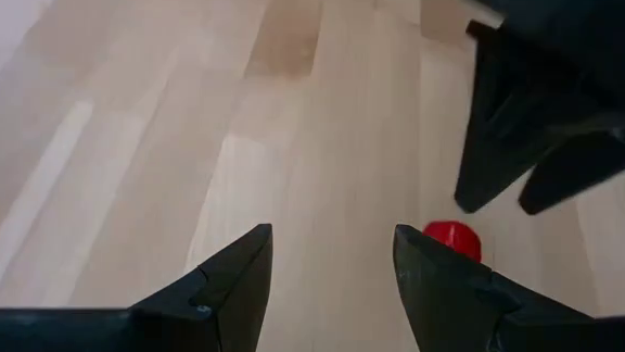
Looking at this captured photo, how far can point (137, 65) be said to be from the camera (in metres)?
0.234

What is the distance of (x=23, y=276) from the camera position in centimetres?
16.7

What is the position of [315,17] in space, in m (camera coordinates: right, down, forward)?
(0.002, -0.135, 0.300)

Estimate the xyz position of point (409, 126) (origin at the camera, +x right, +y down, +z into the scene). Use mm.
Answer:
(75, -38, 274)

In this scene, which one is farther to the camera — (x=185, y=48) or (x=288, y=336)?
(x=185, y=48)

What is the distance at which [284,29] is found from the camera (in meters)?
0.284

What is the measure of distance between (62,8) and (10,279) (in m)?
0.185

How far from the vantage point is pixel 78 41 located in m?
0.230

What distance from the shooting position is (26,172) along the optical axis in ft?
0.613

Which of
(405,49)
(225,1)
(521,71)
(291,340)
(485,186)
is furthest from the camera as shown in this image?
(405,49)

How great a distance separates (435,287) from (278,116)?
189 mm

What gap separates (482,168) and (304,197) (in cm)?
10.9

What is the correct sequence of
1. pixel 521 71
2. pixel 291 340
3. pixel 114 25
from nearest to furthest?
1. pixel 521 71
2. pixel 291 340
3. pixel 114 25

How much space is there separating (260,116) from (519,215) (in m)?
0.204

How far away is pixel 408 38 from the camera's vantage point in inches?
12.61

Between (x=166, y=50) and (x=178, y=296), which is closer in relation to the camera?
(x=178, y=296)

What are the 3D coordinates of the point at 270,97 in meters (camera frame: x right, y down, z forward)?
(-0.030, -0.057, 0.252)

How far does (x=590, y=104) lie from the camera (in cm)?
11.3

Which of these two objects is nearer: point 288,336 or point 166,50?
point 288,336

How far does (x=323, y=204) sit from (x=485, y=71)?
0.121 m

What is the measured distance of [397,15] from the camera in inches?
12.99

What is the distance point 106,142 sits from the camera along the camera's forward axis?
206 mm

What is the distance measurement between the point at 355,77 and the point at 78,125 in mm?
196
